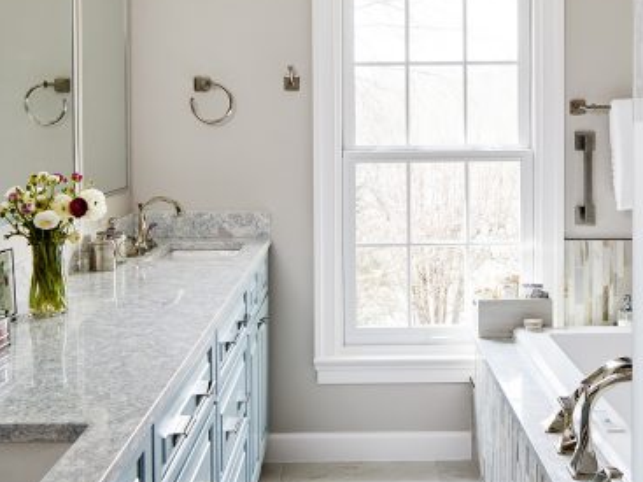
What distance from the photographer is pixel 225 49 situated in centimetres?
396

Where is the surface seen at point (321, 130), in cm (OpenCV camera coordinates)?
(0, -45, 394)

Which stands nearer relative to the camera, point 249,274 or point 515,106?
point 249,274

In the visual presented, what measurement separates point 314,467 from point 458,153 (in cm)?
143

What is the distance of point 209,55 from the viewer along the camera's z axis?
3.96 metres

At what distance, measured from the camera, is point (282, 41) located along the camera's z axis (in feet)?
12.9

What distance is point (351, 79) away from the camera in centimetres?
397

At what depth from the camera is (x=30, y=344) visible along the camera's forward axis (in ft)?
7.23

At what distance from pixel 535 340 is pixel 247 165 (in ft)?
4.48

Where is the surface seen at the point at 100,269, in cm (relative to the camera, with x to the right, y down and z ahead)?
(-74, 9, 327)

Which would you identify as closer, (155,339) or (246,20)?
(155,339)

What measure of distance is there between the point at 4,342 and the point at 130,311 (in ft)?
1.39

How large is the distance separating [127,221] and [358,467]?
138 cm

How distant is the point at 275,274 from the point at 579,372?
133 centimetres

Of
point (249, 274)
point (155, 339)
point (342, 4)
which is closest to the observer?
point (155, 339)

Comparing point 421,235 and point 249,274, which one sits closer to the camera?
point 249,274

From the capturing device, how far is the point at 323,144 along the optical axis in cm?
394

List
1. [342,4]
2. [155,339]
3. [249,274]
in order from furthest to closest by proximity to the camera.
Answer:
[342,4]
[249,274]
[155,339]

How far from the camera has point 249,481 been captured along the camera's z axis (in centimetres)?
331

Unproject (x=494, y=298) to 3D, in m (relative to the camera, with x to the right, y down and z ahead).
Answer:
(0.69, 0.23, 3.83)

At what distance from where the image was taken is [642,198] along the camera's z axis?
4.61ft

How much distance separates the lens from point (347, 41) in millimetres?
3946

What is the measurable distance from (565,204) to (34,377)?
103 inches
